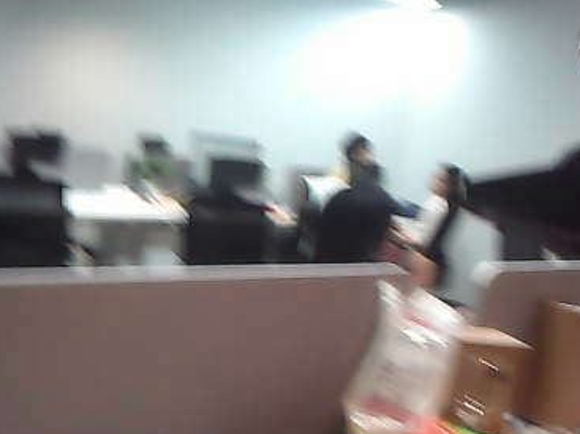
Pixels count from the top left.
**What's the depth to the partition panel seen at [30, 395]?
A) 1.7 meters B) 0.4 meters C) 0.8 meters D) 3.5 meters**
C)

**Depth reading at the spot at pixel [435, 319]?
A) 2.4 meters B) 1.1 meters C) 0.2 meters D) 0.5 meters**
B)

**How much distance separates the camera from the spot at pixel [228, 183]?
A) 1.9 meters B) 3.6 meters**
B)

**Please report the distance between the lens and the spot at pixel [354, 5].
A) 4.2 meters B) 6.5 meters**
B)

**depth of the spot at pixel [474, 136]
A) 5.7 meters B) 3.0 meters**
A)

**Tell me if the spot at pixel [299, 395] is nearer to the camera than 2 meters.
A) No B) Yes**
B)

